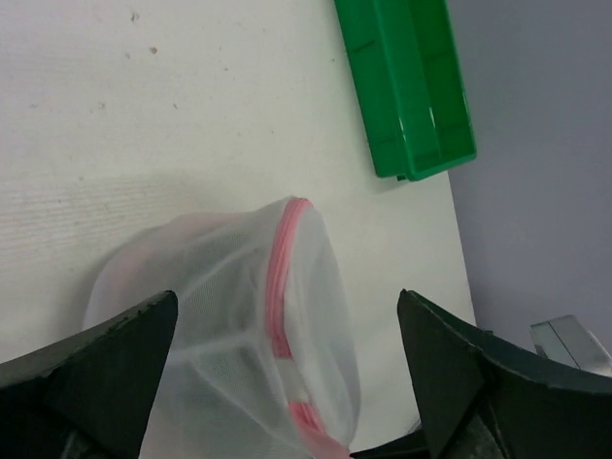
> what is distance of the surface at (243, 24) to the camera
around 38.3cm
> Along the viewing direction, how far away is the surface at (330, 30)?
around 48.5cm
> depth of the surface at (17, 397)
around 6.5cm
